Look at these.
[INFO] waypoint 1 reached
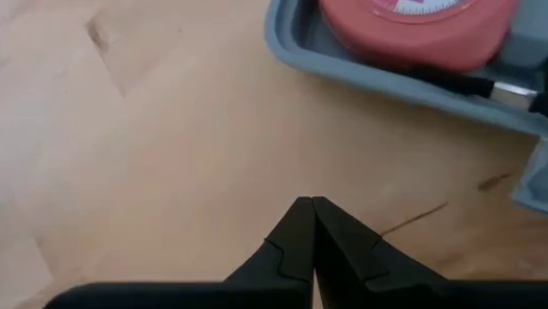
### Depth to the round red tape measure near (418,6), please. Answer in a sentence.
The distance from the camera to the round red tape measure near (418,6) is 90 mm.

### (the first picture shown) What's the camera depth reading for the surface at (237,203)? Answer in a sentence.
The camera sees the surface at (237,203) at a depth of 135 mm.

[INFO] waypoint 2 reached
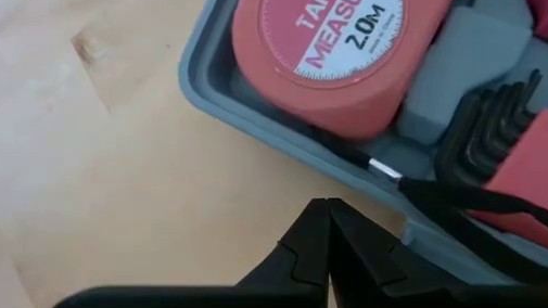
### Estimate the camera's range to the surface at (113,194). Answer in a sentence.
The surface at (113,194) appears at a camera distance of 150 mm.

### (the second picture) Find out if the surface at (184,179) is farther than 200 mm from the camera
No.

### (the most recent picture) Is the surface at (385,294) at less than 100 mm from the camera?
Yes.

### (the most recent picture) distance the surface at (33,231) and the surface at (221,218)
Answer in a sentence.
Measured in 3D, the distance from the surface at (33,231) to the surface at (221,218) is 92 mm.

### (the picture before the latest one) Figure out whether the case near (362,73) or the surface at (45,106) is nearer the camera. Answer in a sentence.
Between the surface at (45,106) and the case near (362,73), the one that comes first in depth is the case near (362,73).

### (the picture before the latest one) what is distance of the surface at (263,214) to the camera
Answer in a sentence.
Measured from the camera, the surface at (263,214) is 132 mm away.

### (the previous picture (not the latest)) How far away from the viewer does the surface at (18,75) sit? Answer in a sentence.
Looking through the camera, the surface at (18,75) is about 168 mm away.

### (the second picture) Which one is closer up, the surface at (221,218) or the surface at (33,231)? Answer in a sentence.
In the depth comparison of the surface at (221,218) and the surface at (33,231), the closer one is the surface at (221,218).

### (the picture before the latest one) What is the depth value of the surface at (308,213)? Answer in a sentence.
From the lens, the surface at (308,213) is about 91 mm away.

